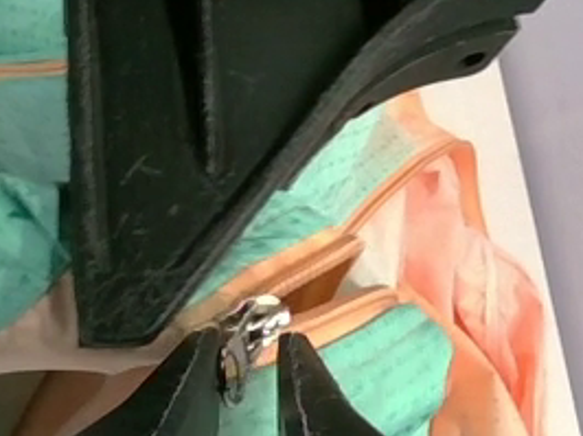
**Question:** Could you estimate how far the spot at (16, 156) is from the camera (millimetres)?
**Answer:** 211 millimetres

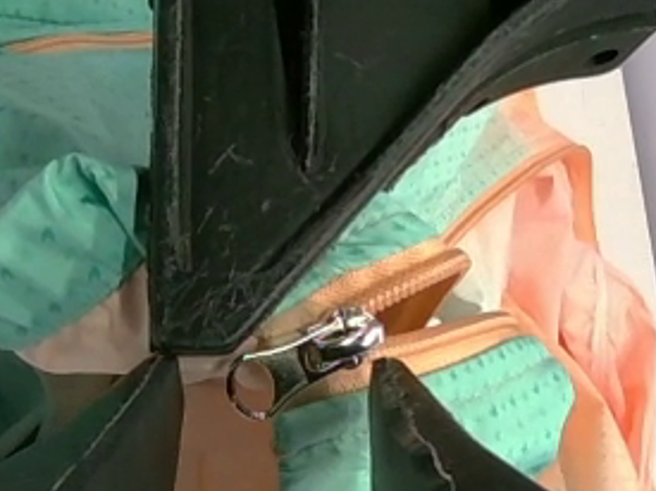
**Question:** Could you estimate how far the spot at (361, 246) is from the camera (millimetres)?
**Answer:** 160 millimetres

